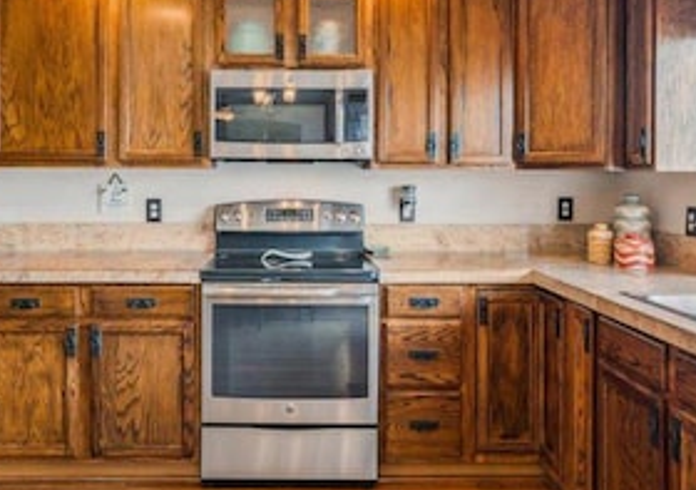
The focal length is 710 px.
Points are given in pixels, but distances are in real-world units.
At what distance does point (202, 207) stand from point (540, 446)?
6.20ft

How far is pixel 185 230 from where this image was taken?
3517mm

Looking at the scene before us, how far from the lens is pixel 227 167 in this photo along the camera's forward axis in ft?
11.6

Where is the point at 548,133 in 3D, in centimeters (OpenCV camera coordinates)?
(87, -51, 326)

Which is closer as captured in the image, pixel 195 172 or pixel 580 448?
pixel 580 448

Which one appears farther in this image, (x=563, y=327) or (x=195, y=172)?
(x=195, y=172)

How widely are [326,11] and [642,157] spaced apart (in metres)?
1.49

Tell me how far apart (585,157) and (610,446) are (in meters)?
1.24

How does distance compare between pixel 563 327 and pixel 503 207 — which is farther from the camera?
pixel 503 207

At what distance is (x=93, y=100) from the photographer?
310cm

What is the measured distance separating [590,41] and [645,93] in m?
0.37

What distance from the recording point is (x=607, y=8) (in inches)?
120

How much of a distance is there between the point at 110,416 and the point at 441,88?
80.9 inches

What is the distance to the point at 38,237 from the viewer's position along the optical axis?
3448 mm

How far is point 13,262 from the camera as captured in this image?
3.03 m

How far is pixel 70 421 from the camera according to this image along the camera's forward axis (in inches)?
116

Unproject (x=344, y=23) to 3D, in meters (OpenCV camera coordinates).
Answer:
(-0.03, -1.03, 3.26)

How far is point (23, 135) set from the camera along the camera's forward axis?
309 cm

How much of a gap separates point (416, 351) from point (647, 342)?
1.07 m

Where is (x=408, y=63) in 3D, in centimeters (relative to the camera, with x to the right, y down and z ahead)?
(27, -84, 328)

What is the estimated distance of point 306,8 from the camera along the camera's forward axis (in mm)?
3207
